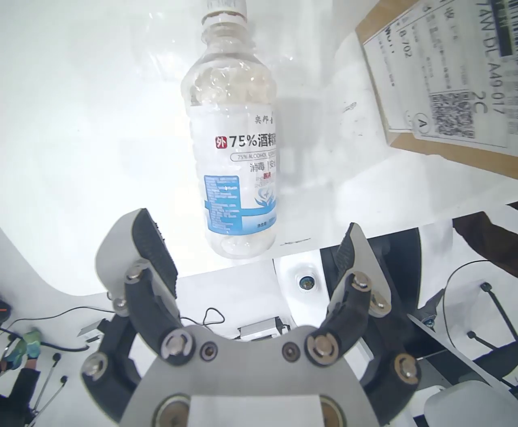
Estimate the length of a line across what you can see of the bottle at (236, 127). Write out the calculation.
True size ~ 5.9 cm
Edges: (190, 135), (275, 121)
Apparent size = sqrt((275 - 190)**2 + (135 - 121)**2) = 86 px
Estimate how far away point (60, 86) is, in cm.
15.2
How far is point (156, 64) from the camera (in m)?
0.15
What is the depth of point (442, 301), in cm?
66.3
